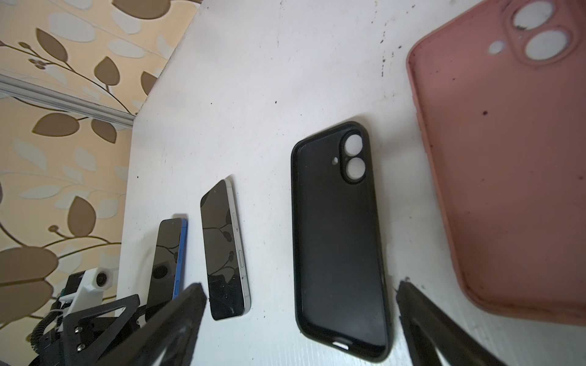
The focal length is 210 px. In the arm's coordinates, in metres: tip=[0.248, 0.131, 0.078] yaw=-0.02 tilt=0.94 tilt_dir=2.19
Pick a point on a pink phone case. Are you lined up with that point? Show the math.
Pink phone case: pixel (501, 105)
Where the gripper would land, going straight down: (357, 273)
Gap right in the picture ~ 0.088 m
Gap up in the picture ~ 0.087 m
Picture right, in the arm's axes = (cos(yaw), sin(yaw)) = (cos(-0.02), sin(-0.02)) = (1.000, -0.020)
Picture up, in the arm's axes = (-sin(yaw), cos(yaw)) = (0.020, 1.000)
Move = gap right * picture right + gap up * picture up = 0.088 * (1.000, -0.020) + 0.087 * (0.020, 1.000) = (0.090, 0.085) m
Target = tip + move = (0.248, 0.131) + (0.090, 0.085) = (0.338, 0.216) m
Length of the move = sqrt(0.090**2 + 0.085**2) = 0.124 m
Lined up (within 0.02 m)? 0.124 >= 0.02, so no
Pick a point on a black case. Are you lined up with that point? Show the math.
Black case: pixel (340, 287)
Where the gripper would land, going straight down: (357, 273)
Gap right in the picture ~ -0.014 m
Gap up in the picture ~ -0.011 m
Picture right, in the arm's axes = (cos(yaw), sin(yaw)) = (cos(-0.02), sin(-0.02)) = (1.000, -0.020)
Picture up, in the arm's axes = (-sin(yaw), cos(yaw)) = (0.020, 1.000)
Move = gap right * picture right + gap up * picture up = -0.014 * (1.000, -0.020) + (-0.011) * (0.020, 1.000) = (-0.014, -0.011) m
Target = tip + move = (0.248, 0.131) + (-0.014, -0.011) = (0.234, 0.120) m
Length of the move = sqrt((-0.014)**2 + (-0.011)**2) = 0.018 m
Lined up (within 0.02 m)? 0.018 < 0.02, so yes
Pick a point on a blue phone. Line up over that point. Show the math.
Blue phone: pixel (165, 276)
Where the gripper would land, going straight down: (357, 273)
Gap right in the picture ~ -0.317 m
Gap up in the picture ~ -0.035 m
Picture right, in the arm's axes = (cos(yaw), sin(yaw)) = (cos(-0.02), sin(-0.02)) = (1.000, -0.020)
Picture up, in the arm's axes = (-sin(yaw), cos(yaw)) = (0.020, 1.000)
Move = gap right * picture right + gap up * picture up = -0.317 * (1.000, -0.020) + (-0.035) * (0.020, 1.000) = (-0.318, -0.029) m
Target = tip + move = (0.248, 0.131) + (-0.318, -0.029) = (-0.070, 0.102) m
Length of the move = sqrt((-0.318)**2 + (-0.029)**2) = 0.319 m
Lined up before the move (within 0.02 m)? 0.319 >= 0.02, so no
